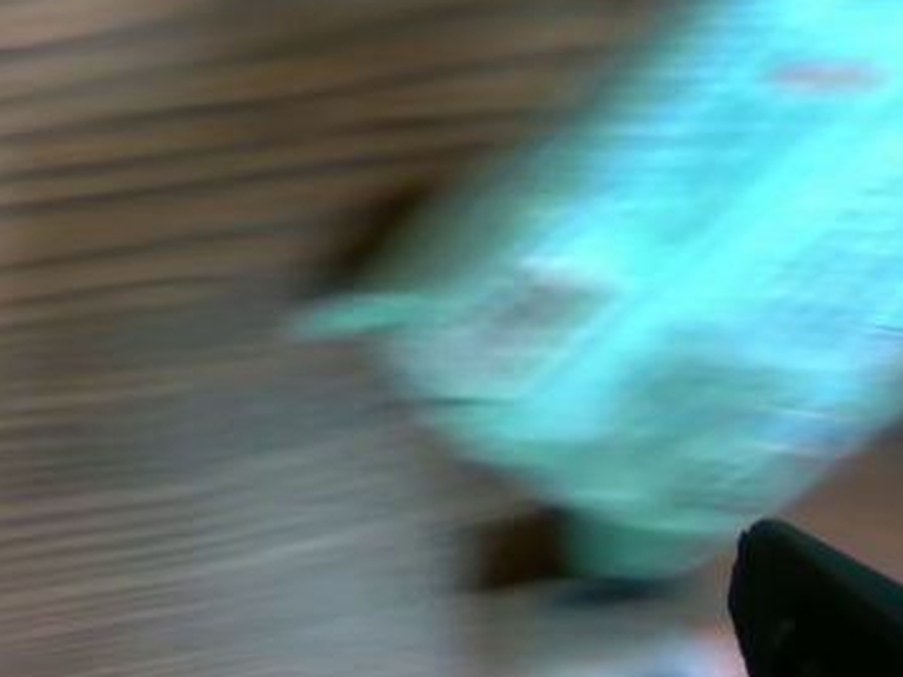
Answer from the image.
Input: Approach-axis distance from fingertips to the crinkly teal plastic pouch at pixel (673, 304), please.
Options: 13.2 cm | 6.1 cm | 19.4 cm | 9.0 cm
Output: 6.1 cm
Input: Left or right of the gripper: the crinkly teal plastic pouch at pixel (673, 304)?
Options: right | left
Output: right
